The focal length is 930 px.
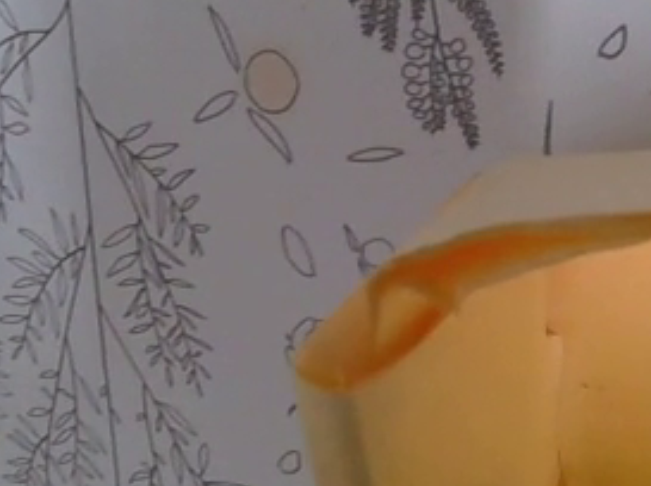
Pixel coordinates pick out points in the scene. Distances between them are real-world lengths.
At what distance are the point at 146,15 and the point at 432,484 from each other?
0.090 meters

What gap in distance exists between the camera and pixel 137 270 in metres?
0.161

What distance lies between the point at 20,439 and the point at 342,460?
15.0 centimetres

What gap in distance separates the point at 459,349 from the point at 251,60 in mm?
66

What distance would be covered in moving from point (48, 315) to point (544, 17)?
0.114m

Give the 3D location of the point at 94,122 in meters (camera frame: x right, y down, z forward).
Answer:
(-0.038, -0.020, 0.153)

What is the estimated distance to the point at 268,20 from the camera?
128 millimetres

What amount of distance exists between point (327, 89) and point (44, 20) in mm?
54

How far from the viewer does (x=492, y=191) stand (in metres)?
0.095

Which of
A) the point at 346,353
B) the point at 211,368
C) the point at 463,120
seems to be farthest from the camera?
the point at 211,368

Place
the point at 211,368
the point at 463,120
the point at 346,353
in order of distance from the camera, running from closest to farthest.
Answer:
the point at 346,353 < the point at 463,120 < the point at 211,368

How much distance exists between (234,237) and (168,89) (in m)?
0.025

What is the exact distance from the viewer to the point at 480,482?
0.087m

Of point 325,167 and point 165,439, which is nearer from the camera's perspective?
point 325,167

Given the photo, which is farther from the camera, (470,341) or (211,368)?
(211,368)

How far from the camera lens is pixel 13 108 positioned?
16.3 centimetres

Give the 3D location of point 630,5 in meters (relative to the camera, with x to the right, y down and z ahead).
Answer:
(0.034, -0.026, 0.101)

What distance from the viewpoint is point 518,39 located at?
0.359 ft

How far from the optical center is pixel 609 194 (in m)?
0.088

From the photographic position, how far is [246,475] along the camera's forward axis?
16.5 centimetres

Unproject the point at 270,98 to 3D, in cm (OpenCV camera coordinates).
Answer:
(-0.8, -2.1, 13.2)

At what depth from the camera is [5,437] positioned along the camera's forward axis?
0.203 meters
